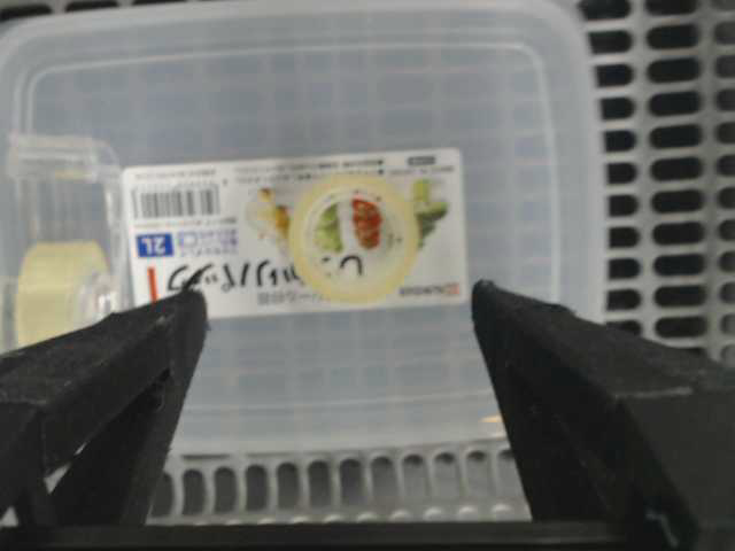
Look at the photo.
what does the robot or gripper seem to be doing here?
it seems to be picking up or placing a roll of tape at a plastic container.
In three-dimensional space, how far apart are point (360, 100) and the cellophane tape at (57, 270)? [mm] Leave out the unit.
110
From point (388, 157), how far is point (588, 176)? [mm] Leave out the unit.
67
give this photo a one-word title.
tape
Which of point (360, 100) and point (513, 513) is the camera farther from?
point (513, 513)
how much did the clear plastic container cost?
can't tell from the photo
